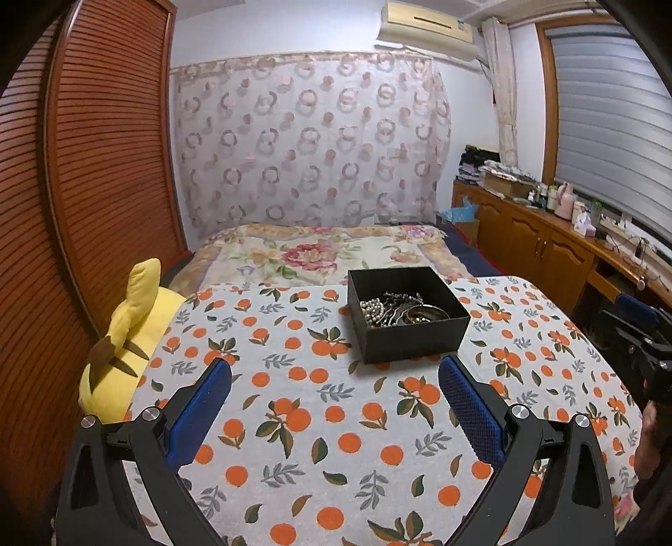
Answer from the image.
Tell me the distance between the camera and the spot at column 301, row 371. ~0.9 feet
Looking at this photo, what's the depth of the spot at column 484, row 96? ~5.3 feet
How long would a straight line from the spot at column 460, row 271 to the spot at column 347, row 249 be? ~1.8 feet
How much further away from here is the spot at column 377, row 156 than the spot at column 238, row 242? ~2.3 feet
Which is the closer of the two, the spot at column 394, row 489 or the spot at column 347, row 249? the spot at column 394, row 489
